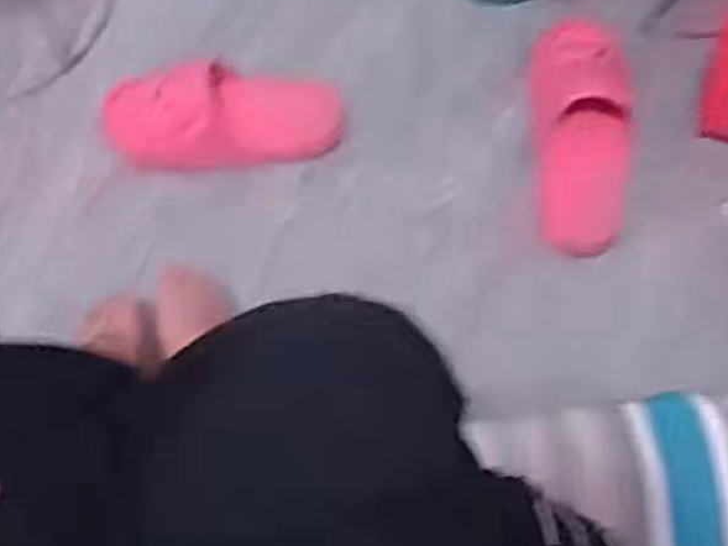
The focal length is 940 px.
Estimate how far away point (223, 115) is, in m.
1.000
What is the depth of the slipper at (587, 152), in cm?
102.3
